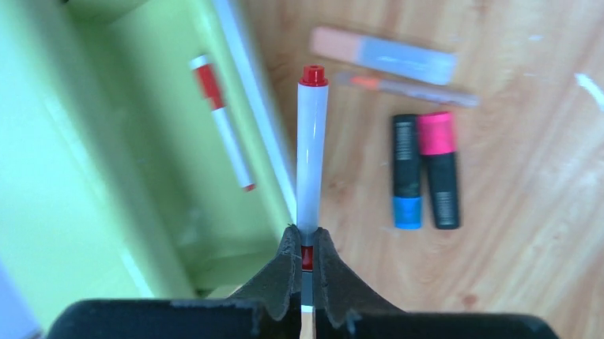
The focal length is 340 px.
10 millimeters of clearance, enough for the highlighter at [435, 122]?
No
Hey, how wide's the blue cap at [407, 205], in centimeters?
Roughly 2.4 centimeters.
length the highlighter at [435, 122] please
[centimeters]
I'd guess 10.3 centimeters.
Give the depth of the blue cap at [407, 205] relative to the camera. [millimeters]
It's 309 millimeters away.
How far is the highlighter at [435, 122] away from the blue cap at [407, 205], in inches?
Looks like 3.1 inches.
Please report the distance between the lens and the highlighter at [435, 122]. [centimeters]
Looks like 27.5 centimeters.
